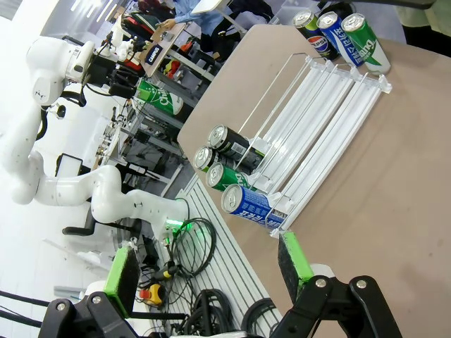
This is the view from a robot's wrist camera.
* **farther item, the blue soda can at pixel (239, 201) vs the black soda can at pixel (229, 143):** black soda can
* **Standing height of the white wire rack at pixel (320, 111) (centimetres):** 5
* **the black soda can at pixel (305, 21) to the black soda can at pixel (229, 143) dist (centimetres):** 32
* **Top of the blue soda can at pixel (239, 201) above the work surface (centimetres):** 14
